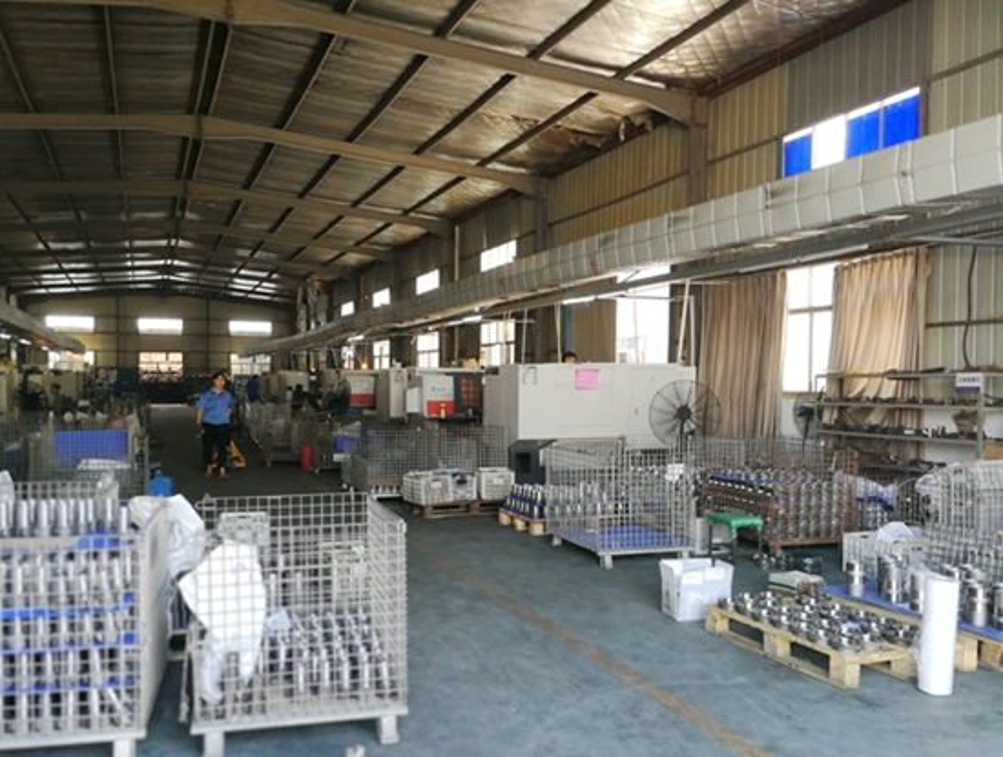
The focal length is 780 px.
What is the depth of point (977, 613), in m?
3.966
